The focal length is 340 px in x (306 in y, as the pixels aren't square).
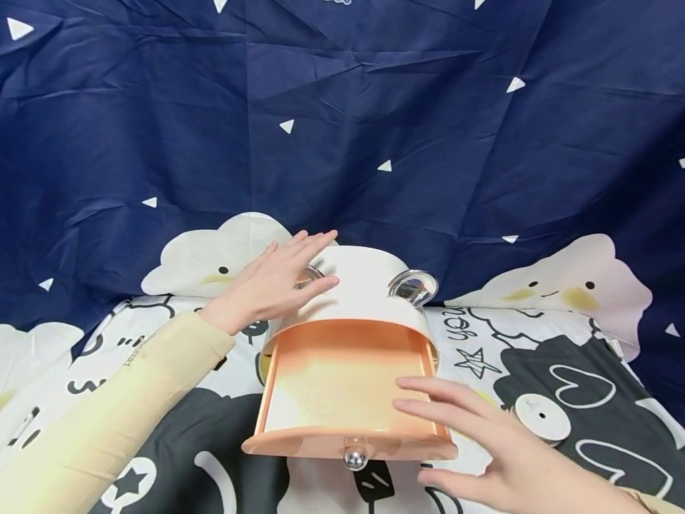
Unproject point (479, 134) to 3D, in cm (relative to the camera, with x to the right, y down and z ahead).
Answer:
(21.2, -21.2, 52.7)

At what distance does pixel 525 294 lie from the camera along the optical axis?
2.446ft

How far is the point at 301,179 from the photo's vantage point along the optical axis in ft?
1.830

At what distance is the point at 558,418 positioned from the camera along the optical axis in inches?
20.85

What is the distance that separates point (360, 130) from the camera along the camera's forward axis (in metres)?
0.514

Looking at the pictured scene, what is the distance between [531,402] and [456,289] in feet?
0.799

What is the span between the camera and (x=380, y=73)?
461 mm

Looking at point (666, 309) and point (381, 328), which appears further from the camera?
point (666, 309)

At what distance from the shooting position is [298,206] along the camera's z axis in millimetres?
586

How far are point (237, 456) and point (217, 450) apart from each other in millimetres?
32

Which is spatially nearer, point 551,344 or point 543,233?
point 543,233

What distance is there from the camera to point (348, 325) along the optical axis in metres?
0.461

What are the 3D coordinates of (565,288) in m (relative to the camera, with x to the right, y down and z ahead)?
(0.489, 0.076, 0.743)

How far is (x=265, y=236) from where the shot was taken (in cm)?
61.9

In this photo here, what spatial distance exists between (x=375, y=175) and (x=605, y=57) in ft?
1.134

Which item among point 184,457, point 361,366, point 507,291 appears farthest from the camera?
point 507,291

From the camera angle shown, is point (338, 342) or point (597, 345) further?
point (597, 345)

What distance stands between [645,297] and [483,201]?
14.47 inches

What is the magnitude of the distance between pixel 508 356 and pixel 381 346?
35.7 centimetres

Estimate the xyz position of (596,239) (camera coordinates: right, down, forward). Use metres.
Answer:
(0.493, -0.037, 0.656)

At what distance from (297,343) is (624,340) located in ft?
2.071

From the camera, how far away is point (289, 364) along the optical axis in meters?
0.415

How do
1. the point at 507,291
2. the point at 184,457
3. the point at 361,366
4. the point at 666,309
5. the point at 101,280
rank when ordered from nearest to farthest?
1. the point at 361,366
2. the point at 184,457
3. the point at 666,309
4. the point at 101,280
5. the point at 507,291
